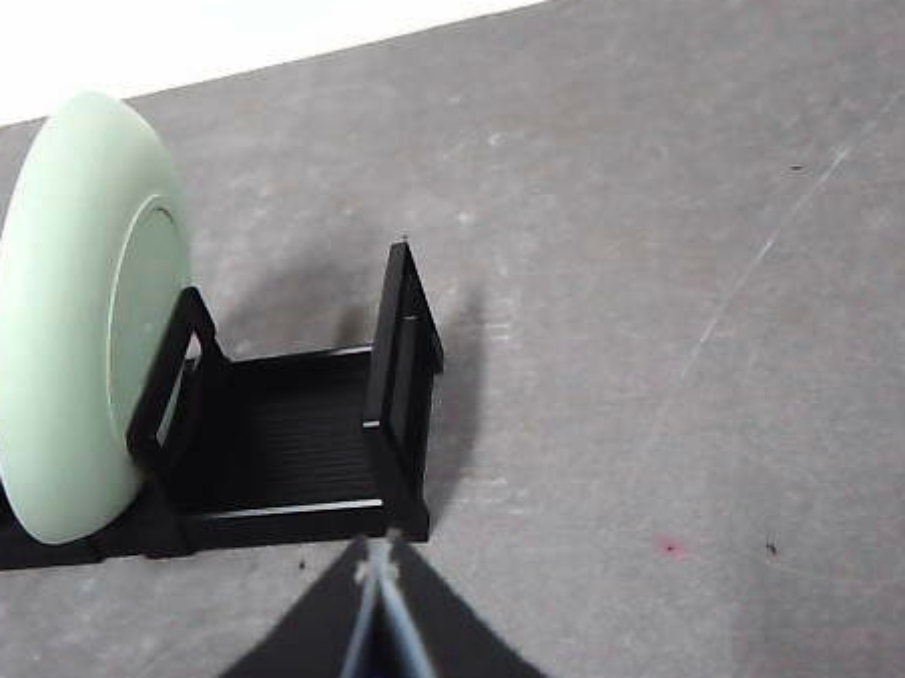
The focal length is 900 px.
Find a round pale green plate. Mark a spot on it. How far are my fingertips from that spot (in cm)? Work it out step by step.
Where the fingertips would meet: pixel (378, 558), depth ≈ 13.4 cm
Round pale green plate: pixel (93, 255), depth ≈ 33.3 cm
Ahead = object depth − fingertip depth = 33.3 − 13.4 = 19.9 cm
Right of the fingertips ≈ -10.5 cm
Down from the fingertips ≈ -7.3 cm
Total distance = √(ahead² + right² + down²) = √(19.9² + (-10.5)² + (-7.3)²) = 23.7 cm
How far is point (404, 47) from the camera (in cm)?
74.6
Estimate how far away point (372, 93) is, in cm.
70.6
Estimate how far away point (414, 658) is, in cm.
9.3
